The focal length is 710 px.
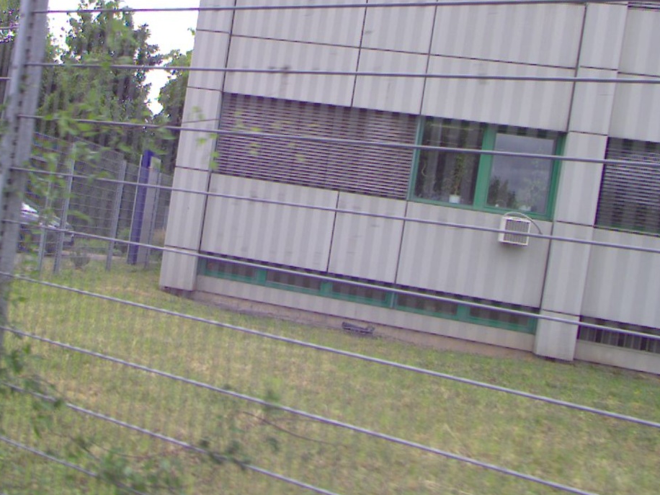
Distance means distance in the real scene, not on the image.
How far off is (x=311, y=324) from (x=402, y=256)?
7.34ft

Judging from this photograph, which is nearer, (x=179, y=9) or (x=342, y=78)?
(x=342, y=78)

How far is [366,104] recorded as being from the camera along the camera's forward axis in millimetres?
14580

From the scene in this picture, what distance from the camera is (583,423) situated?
7350 mm

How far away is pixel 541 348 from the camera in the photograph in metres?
14.1

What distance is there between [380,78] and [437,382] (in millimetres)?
6663

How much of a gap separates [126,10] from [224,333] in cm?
717

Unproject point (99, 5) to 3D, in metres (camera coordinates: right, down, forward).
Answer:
(-0.85, -0.85, 2.50)

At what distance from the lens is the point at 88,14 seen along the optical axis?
8.27 ft

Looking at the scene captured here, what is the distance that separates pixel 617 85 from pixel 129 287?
40.1 feet

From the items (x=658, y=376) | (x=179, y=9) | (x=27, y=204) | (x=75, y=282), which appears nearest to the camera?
(x=179, y=9)

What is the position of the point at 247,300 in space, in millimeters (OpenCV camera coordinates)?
(-1766, 1070, 14983)

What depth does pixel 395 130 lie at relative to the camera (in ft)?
48.0

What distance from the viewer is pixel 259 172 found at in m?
15.0

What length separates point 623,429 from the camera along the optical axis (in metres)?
7.30

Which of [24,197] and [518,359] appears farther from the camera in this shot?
[518,359]

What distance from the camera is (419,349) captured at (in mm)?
12378

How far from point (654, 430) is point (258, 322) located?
6.85 metres

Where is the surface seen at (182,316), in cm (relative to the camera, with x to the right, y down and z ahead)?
(-227, 103, 1074)

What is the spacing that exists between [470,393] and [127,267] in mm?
12059

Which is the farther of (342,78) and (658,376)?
(658,376)

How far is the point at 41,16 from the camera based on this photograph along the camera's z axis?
262cm

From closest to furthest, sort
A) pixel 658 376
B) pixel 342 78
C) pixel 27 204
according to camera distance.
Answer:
pixel 342 78 < pixel 27 204 < pixel 658 376
